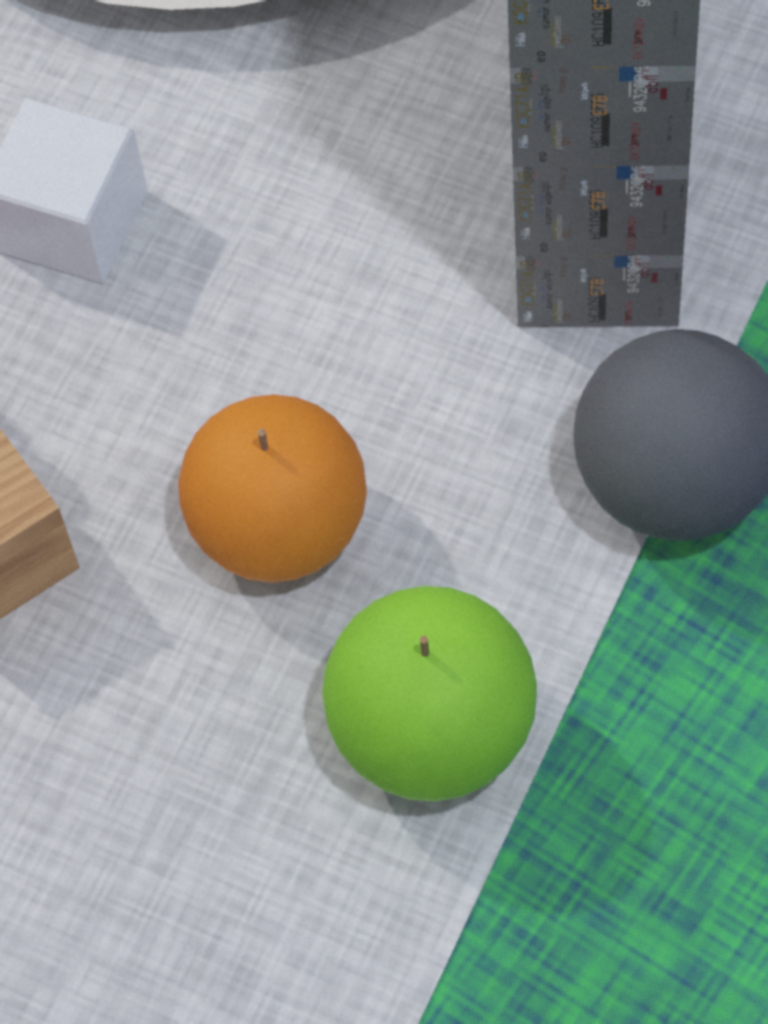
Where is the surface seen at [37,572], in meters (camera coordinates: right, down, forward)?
(-0.111, 0.019, 0.942)

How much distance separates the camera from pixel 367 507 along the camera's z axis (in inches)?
37.86

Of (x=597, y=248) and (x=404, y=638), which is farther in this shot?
(x=597, y=248)

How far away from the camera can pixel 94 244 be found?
983 millimetres

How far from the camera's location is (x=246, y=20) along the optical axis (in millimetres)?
1051

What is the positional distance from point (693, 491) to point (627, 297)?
0.094m

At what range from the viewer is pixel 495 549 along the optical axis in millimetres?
952

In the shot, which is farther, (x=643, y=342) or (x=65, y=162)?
(x=65, y=162)

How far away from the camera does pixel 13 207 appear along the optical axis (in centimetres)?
97.9

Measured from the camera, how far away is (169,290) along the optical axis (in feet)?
3.290

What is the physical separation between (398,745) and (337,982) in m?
0.078

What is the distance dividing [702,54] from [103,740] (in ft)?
1.061

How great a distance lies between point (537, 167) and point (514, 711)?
0.166m

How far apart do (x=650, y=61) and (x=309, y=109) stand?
0.690ft

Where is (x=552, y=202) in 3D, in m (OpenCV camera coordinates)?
(0.052, -0.096, 0.918)

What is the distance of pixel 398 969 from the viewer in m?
0.892

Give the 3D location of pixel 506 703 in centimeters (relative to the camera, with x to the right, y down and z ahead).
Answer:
(3.6, 5.7, 87.5)

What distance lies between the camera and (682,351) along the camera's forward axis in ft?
2.978

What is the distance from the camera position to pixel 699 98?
3.364 ft

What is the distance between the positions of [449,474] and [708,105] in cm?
16.8
